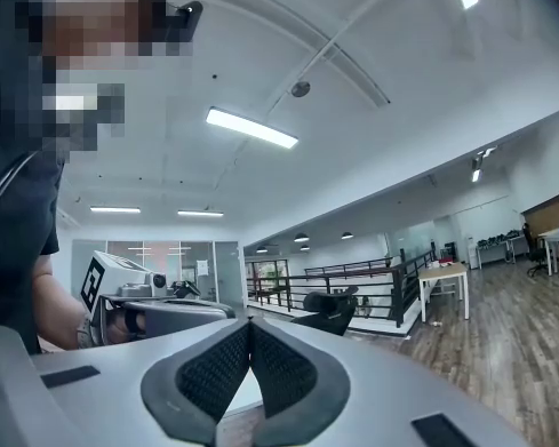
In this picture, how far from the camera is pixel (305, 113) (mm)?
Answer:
about 2615 millimeters
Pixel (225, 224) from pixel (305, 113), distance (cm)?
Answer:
about 413.9 centimeters
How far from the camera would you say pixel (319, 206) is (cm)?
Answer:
about 346.5 centimeters
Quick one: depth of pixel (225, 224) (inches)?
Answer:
about 218.9 inches
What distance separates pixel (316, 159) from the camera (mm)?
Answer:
about 3523 millimeters
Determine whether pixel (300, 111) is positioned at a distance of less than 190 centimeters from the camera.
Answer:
no
